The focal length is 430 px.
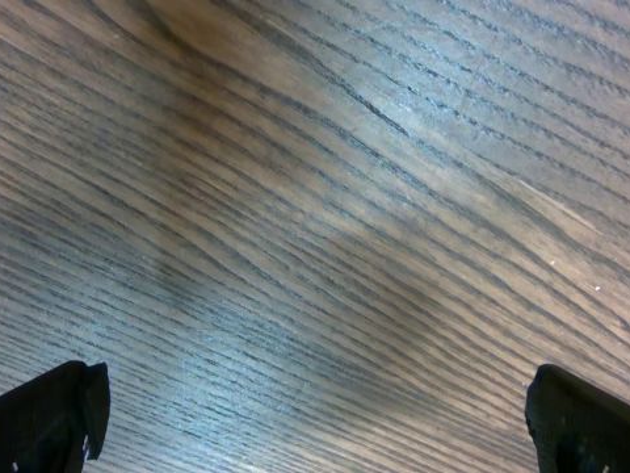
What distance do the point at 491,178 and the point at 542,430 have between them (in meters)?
0.07

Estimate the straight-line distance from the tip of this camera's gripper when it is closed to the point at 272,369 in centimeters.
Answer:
4.1

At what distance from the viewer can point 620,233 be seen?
0.434 ft

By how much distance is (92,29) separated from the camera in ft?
0.33

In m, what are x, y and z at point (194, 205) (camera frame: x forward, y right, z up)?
(0.117, -0.033, 0.008)

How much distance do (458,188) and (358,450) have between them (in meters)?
0.09

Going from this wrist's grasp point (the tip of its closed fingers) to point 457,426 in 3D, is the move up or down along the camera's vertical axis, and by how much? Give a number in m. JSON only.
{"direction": "down", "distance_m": 0.032}

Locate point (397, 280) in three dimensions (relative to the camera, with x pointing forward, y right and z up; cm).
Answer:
(12.9, 2.5, -1.3)

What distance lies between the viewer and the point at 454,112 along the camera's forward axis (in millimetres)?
117

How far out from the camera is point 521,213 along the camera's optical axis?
0.417 ft

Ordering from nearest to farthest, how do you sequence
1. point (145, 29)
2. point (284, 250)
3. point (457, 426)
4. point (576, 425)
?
point (576, 425) → point (145, 29) → point (284, 250) → point (457, 426)

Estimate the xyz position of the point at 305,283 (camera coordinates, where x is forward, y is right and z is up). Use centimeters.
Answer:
(12.7, -0.3, -1.4)

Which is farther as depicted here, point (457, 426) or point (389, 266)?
point (457, 426)

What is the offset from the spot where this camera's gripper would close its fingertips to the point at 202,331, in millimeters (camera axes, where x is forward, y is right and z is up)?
(33, -31, 5)

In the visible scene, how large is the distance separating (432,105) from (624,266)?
82 millimetres

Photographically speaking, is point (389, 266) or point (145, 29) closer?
point (145, 29)

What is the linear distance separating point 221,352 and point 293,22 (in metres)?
0.10

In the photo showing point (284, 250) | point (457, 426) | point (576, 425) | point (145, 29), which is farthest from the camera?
point (457, 426)

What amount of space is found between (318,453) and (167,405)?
0.05 m

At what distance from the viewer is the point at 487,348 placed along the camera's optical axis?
0.14m

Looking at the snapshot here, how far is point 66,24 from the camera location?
3.97 inches

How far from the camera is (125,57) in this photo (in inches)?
4.10

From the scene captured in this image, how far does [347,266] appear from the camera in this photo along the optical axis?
0.13 metres

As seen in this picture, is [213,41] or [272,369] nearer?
[213,41]

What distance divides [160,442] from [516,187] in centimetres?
13.7

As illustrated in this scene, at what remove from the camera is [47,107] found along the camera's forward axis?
10.6cm

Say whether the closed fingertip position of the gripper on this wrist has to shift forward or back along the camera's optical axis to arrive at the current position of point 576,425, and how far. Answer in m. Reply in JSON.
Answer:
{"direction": "back", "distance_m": 0.020}
